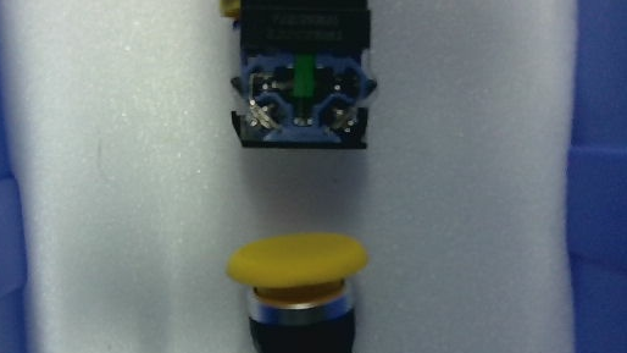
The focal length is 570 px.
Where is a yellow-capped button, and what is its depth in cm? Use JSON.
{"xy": [289, 260], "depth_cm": 15.5}
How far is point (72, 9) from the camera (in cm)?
16.7
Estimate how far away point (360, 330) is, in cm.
18.1
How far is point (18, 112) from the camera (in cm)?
16.9
